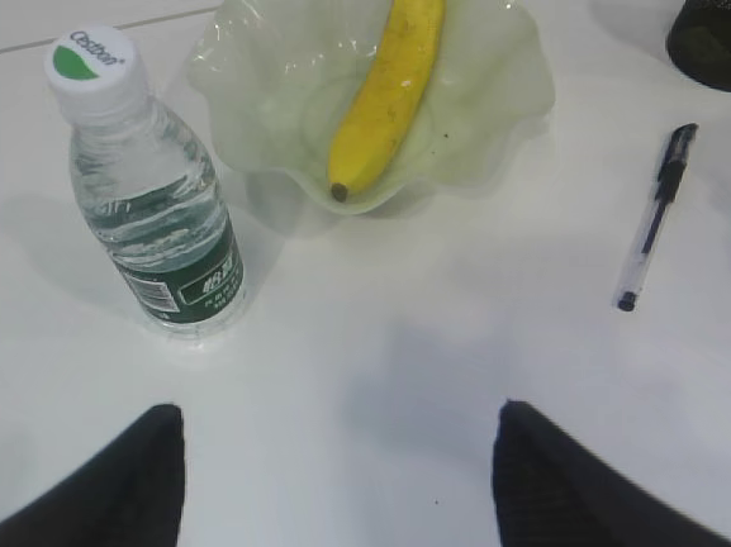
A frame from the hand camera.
Along the gripper's pointing direction, the bottle at (155, 215) lies ahead of the fingertips by 14 cm.
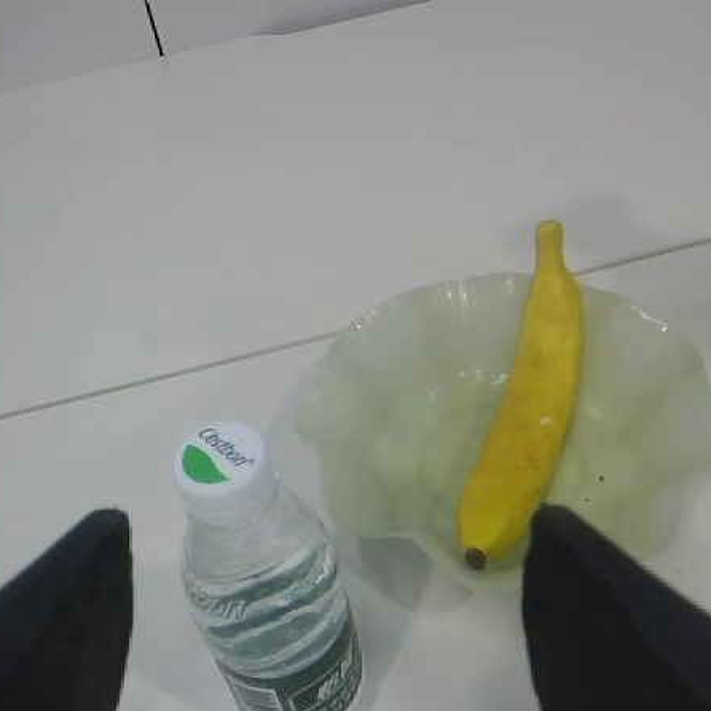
Along the gripper's pointing direction, the plate at (670, 407) lies ahead of the fingertips by 28 cm.
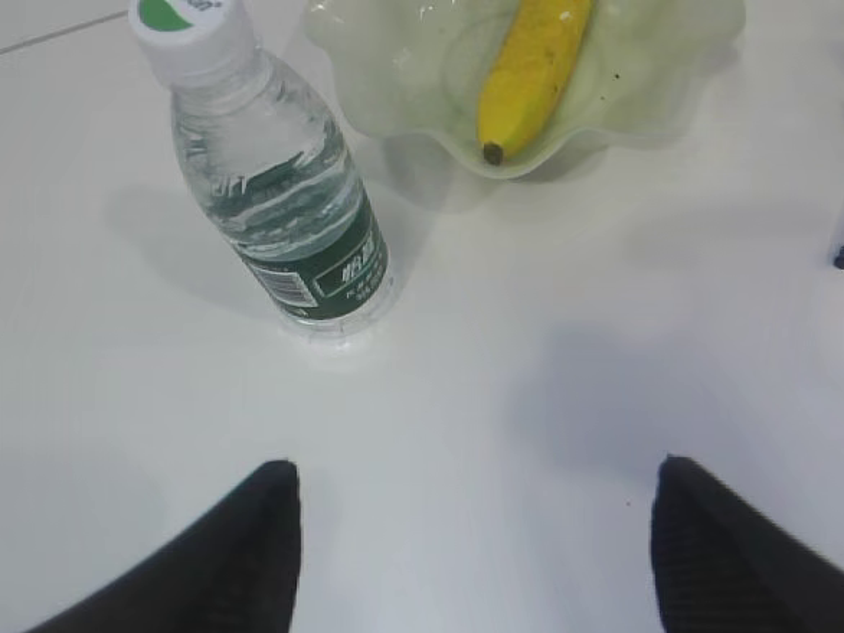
Along the gripper's pointing direction, the bottle at (280, 186) lies ahead of the fingertips by 14 cm.
